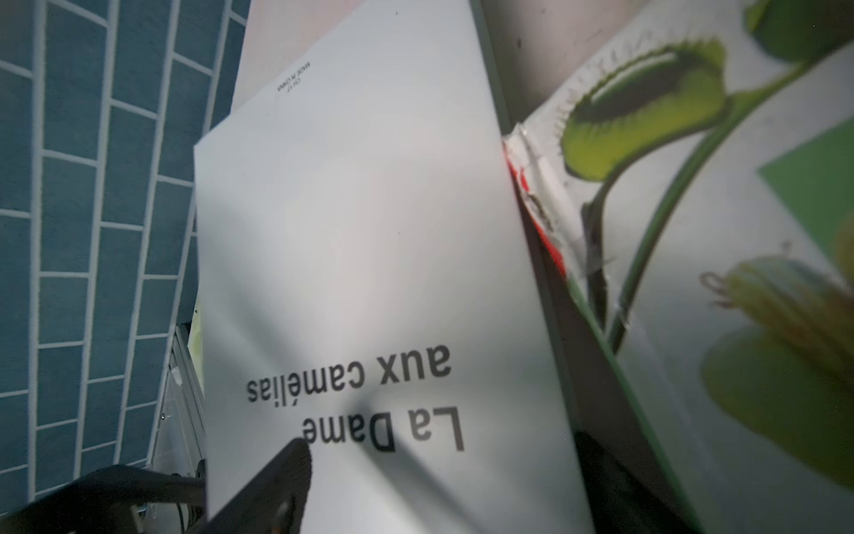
Is the claw left of the green-and-red nature book at <739, 277>?
Yes.
Give the sideways direction in the photo in which the cover at <370, 232> must be moved to align with the gripper.
Right.
The green-and-red nature book at <739, 277> is fixed. To meet it, should the cover at <370, 232> go farther from the camera or closer to the camera? Reply with one of those two words.
Closer.
